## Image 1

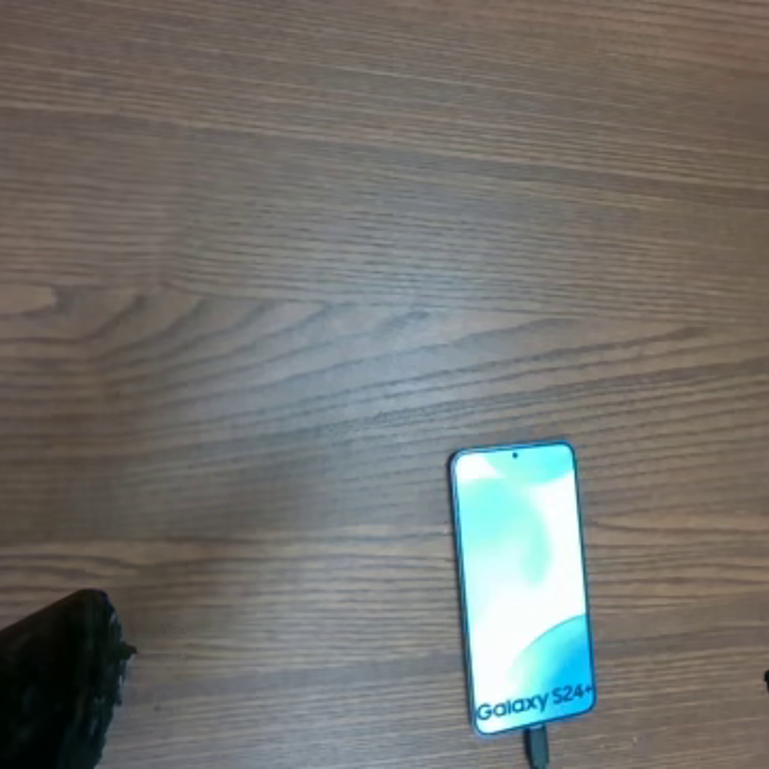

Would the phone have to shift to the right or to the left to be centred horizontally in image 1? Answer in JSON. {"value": "left"}
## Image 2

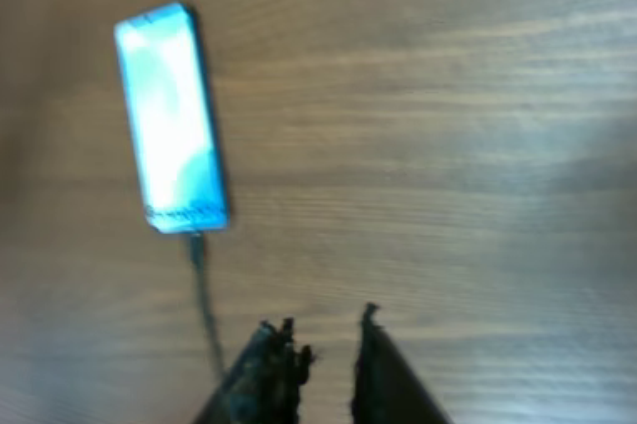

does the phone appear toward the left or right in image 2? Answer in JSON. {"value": "left"}
